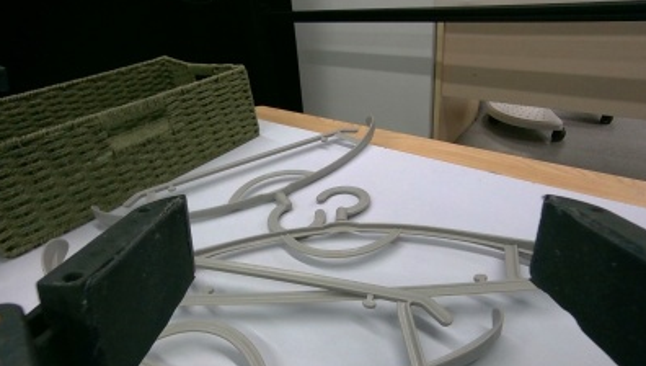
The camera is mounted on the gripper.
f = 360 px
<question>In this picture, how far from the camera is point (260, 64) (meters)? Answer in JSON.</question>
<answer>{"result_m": 1.556}</answer>
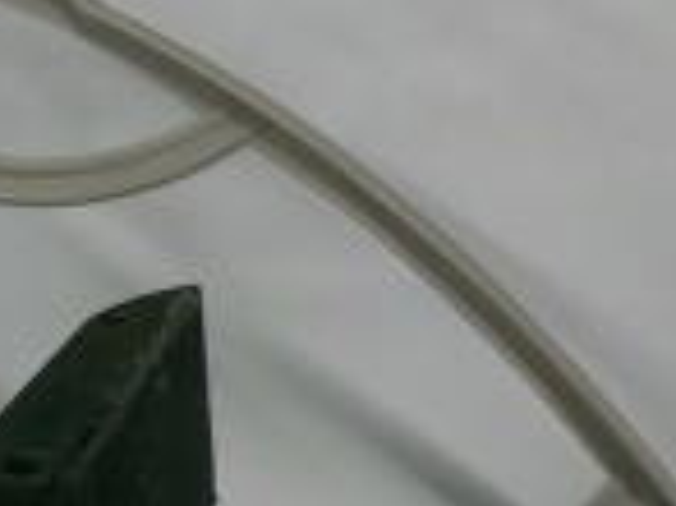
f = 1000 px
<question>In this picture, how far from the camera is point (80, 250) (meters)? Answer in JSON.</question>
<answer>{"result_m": 0.276}</answer>
